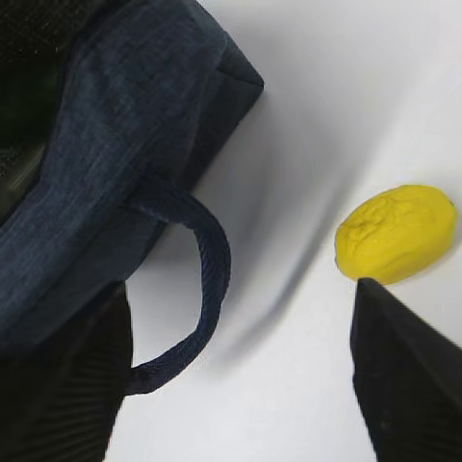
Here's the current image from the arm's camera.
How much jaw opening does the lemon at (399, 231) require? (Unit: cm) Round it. 5 centimeters
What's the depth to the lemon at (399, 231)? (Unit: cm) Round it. 24 centimeters
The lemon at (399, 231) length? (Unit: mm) 68 millimeters
